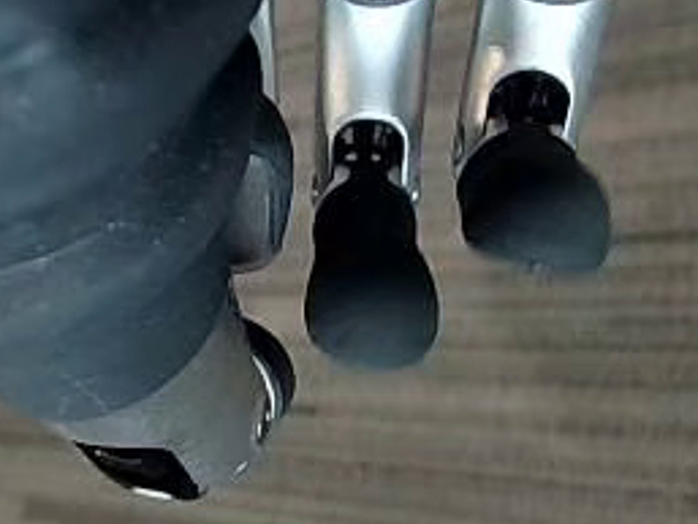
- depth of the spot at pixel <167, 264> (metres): 0.074
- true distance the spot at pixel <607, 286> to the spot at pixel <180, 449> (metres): 0.471
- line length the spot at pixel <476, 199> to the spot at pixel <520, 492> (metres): 0.448
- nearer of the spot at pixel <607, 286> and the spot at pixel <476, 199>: spot at pixel <476, 199>
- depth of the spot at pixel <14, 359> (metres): 0.076
